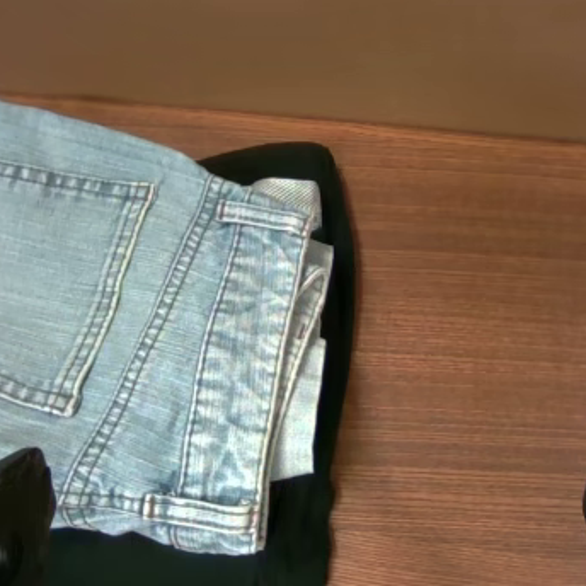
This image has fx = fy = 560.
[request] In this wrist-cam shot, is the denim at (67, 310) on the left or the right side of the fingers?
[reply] left
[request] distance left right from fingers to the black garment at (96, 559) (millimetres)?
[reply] left 112 mm
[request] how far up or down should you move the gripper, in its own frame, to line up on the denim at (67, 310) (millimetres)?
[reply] down 66 mm
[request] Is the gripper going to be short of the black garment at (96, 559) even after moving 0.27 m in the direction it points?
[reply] no
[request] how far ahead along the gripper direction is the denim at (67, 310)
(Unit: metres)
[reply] 0.176 m
